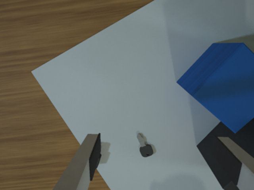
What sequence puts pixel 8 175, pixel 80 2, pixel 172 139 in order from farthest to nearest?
pixel 8 175 > pixel 172 139 > pixel 80 2

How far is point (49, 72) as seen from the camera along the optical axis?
8.79 inches

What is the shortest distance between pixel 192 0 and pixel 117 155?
22.6 centimetres

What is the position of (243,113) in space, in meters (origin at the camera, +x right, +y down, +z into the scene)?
(0.111, 0.017, 0.164)

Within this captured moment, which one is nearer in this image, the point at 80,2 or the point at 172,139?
the point at 80,2

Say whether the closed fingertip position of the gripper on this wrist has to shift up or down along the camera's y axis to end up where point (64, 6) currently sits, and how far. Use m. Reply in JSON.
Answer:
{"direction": "up", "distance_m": 0.136}

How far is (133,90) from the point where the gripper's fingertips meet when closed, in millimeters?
120

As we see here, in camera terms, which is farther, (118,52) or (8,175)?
(8,175)

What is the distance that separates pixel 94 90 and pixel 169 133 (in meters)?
0.119

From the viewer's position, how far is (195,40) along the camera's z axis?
205 millimetres

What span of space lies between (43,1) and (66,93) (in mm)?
113

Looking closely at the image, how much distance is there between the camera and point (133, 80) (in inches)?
8.74

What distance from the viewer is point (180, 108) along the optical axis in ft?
0.757

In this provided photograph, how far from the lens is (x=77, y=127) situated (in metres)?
0.245

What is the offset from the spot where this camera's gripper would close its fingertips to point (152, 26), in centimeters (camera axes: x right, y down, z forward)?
(1.1, -11.3, 9.0)

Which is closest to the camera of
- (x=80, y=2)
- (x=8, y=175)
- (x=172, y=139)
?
(x=80, y=2)

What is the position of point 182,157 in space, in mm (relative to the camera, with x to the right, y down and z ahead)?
(82, 92, 252)

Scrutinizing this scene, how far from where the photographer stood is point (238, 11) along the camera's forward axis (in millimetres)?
195

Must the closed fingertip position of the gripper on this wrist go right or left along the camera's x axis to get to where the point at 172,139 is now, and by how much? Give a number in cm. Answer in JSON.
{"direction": "right", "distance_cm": 4.6}

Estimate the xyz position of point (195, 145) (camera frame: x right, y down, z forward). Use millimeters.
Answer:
(98, 73, 246)

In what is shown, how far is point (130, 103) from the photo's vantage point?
0.231 metres

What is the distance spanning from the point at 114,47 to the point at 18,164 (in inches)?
9.27

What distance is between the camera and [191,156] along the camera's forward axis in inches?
9.88

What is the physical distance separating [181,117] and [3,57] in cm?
24.9

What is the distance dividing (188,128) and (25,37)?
0.243 meters

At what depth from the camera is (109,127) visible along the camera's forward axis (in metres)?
0.243
